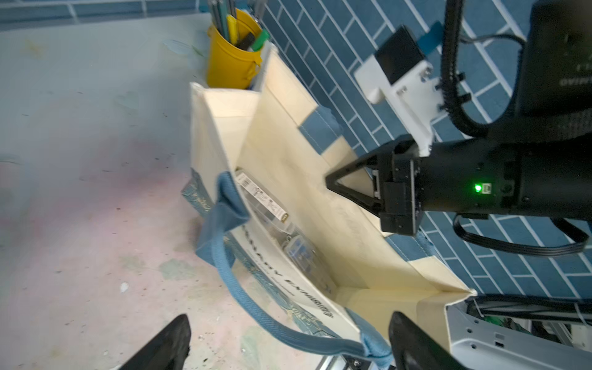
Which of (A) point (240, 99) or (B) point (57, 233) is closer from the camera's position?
(A) point (240, 99)

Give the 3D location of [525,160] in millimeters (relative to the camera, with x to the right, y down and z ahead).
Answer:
(154, -22, 135)

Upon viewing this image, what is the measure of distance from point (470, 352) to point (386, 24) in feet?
1.814

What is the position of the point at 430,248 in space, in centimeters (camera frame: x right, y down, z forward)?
(15.5, 5.4, 22.8)

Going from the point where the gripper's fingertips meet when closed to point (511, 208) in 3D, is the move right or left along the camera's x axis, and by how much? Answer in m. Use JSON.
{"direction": "right", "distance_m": 0.152}

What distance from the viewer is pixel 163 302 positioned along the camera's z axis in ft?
0.996

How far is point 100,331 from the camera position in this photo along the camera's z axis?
266 mm

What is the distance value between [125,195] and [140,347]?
0.668 ft

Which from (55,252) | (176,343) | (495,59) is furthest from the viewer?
(495,59)

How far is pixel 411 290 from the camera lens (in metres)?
0.275

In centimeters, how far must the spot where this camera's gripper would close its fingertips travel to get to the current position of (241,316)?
29.6

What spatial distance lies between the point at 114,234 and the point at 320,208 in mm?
300

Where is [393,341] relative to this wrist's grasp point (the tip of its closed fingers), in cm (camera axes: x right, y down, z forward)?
(4.2, 0.4, -1.2)

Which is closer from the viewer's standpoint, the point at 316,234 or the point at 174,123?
the point at 316,234

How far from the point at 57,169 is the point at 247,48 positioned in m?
0.334

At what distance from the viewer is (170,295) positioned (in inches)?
12.20

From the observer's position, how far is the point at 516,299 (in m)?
0.515

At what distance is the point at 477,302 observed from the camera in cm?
57.7

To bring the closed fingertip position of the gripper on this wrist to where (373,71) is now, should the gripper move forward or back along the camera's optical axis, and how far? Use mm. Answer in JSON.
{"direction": "forward", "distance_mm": 65}

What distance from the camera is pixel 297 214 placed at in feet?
1.107

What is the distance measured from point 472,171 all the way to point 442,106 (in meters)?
0.050

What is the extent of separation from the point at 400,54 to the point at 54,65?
0.491 meters

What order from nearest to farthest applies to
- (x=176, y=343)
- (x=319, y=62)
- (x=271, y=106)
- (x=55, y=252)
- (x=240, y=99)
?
1. (x=176, y=343)
2. (x=240, y=99)
3. (x=271, y=106)
4. (x=55, y=252)
5. (x=319, y=62)

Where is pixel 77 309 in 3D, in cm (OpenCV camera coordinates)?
(-27.1, 13.4, 26.2)

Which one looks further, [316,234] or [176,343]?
[316,234]

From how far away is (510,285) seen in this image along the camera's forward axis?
20.27 inches

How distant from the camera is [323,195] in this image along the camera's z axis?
0.279m
